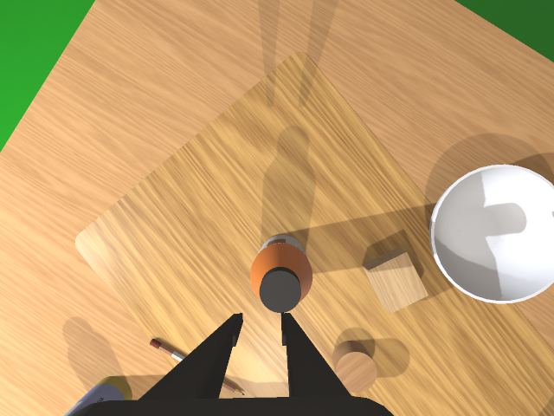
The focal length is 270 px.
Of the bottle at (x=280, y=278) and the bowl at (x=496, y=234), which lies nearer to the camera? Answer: bottle
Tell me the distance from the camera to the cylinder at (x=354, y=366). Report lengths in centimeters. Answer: 30.6
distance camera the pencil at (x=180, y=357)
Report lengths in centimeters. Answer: 33.3
